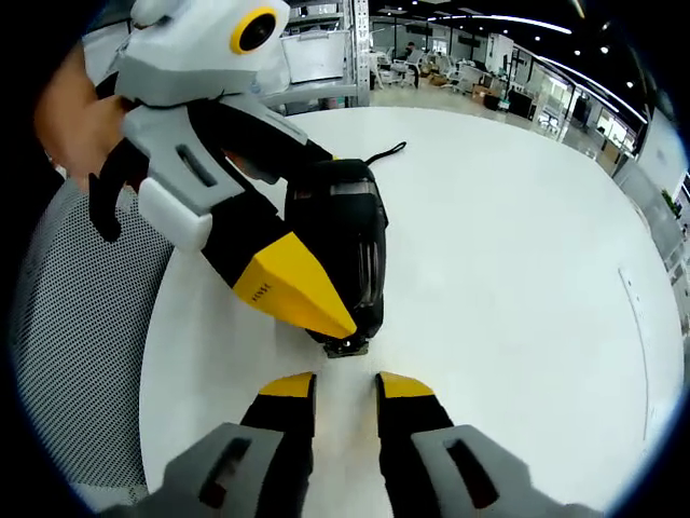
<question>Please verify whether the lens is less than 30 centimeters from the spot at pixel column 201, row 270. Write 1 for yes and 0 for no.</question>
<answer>1</answer>
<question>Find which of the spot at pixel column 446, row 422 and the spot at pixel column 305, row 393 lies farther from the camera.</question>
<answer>spot at pixel column 305, row 393</answer>
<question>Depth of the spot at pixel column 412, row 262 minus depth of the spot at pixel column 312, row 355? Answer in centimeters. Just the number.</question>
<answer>3.5</answer>
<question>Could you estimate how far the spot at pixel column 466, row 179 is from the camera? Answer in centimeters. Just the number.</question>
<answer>22.8</answer>
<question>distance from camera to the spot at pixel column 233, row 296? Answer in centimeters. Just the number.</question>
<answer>15.8</answer>
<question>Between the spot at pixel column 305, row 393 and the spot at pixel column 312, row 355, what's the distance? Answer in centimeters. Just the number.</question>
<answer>4.9</answer>
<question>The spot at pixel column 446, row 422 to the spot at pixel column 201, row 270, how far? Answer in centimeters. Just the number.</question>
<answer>20.8</answer>
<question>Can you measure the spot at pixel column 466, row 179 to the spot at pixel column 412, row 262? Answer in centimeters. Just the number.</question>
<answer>14.8</answer>
